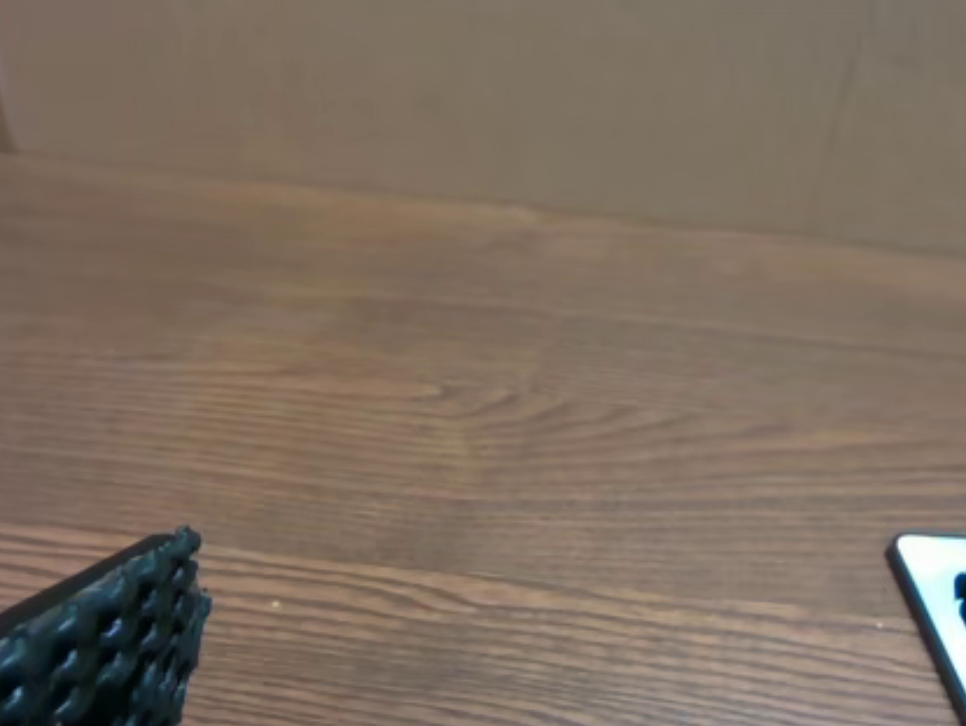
Left or right: where is the phone at pixel 927,556 relative to the jaws?
Options: left | right
right
If we only count the gripper's forward direction, how far is the phone at pixel 927,556 from the fingertips?
Options: 273 mm | 170 mm
170 mm
